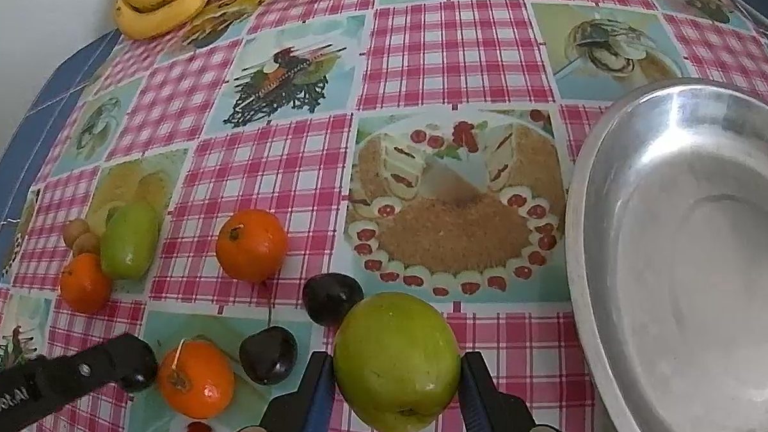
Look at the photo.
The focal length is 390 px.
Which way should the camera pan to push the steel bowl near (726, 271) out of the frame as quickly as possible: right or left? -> left
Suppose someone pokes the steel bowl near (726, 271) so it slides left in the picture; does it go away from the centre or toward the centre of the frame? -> toward the centre
